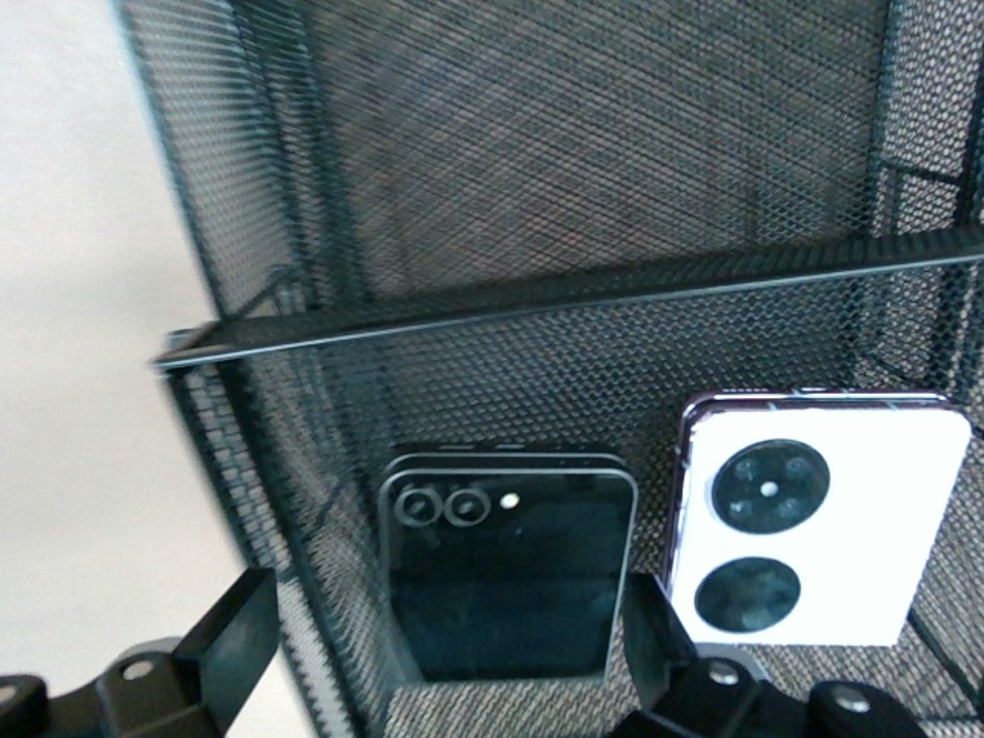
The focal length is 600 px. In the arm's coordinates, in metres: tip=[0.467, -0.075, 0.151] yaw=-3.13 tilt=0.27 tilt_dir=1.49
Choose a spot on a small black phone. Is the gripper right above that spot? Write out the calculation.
Small black phone: pixel (508, 538)
Going straight down, the gripper lands at: (458, 569)
Offset right in the picture: about 0.014 m
Offset up in the picture: about 0.010 m
Picture right, in the arm's axes = (cos(yaw), sin(yaw)) = (cos(-3.13), sin(-3.13)) = (-1.000, -0.012)
Picture up, in the arm's axes = (-sin(yaw), cos(yaw)) = (0.012, -1.000)
Move = offset right * picture right + offset up * picture up = 0.014 * (-1.000, -0.012) + 0.010 * (0.012, -1.000) = (-0.014, -0.010) m
New position = tip + move = (0.467, -0.075) + (-0.014, -0.010) = (0.453, -0.085) m
Distance to move = sqrt((-0.014)^2 + (-0.010)^2) = 0.017 m
Lined up (within 0.02 m)? 0.017 < 0.02, so yes
